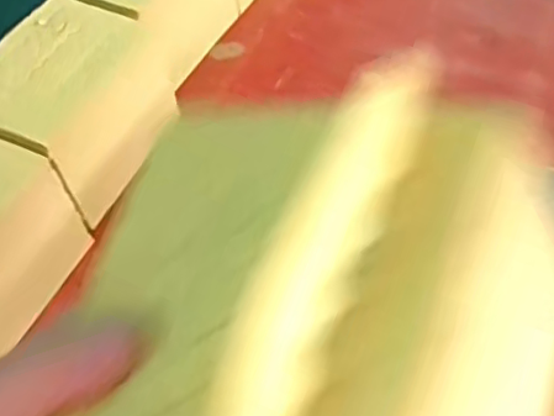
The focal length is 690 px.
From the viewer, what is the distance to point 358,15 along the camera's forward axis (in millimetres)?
800

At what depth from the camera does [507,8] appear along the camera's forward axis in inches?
31.70

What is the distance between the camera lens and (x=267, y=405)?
0.481ft

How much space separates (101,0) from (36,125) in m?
0.149

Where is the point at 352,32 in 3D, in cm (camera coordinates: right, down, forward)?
(8.6, -20.1, 78.1)

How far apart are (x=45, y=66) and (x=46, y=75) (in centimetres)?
1.1

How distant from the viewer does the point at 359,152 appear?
16.2cm

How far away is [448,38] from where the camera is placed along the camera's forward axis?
0.771 m

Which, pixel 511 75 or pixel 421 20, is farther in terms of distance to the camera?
pixel 421 20

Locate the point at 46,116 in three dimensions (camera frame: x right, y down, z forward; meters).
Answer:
(-0.199, -0.079, 0.603)

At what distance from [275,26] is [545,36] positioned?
308mm

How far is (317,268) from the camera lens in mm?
156

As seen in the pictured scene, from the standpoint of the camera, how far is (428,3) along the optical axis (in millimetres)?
820

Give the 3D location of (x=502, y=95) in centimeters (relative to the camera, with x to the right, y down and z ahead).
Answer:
(23.5, -11.6, 70.4)

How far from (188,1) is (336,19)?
17.6 cm

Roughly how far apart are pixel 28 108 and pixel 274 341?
506mm

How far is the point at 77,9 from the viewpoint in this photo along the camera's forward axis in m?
0.640

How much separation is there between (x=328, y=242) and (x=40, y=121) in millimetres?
499

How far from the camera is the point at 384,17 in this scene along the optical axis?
80.1 centimetres
